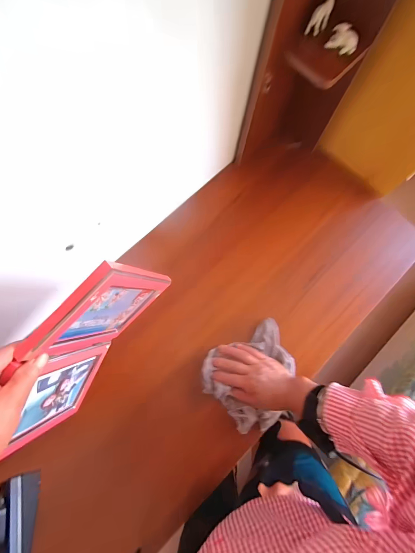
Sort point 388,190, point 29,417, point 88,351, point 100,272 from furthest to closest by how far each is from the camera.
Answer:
point 388,190 > point 88,351 > point 29,417 > point 100,272

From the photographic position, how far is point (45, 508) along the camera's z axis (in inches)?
17.52

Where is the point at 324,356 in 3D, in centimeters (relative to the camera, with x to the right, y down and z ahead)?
(23.5, 16.2, 55.4)

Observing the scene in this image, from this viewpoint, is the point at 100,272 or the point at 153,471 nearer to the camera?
the point at 100,272

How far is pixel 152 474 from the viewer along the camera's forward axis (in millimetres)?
517

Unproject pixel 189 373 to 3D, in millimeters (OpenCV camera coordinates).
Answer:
(-38, 201, 569)

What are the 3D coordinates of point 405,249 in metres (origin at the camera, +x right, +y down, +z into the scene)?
(0.433, -0.060, 0.602)

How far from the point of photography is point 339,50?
41.4 cm

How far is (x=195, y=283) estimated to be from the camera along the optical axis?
1.931ft

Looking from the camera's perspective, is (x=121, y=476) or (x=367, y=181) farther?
(x=367, y=181)

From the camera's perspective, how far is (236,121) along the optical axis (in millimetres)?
536

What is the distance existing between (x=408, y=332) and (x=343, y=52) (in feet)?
3.128

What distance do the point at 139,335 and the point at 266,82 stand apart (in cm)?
51.7

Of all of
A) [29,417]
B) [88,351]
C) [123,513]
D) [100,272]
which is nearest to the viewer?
[100,272]

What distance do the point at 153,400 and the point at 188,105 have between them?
1.834 ft

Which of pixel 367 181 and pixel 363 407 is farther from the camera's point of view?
pixel 367 181

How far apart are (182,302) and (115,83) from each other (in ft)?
1.311

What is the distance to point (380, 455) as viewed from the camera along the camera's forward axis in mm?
328

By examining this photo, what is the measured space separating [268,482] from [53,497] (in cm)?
36.2

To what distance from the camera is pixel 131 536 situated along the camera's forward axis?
0.473 metres

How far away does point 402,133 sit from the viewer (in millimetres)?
546

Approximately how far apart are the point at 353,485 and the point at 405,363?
398mm

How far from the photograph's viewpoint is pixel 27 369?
29.1 centimetres
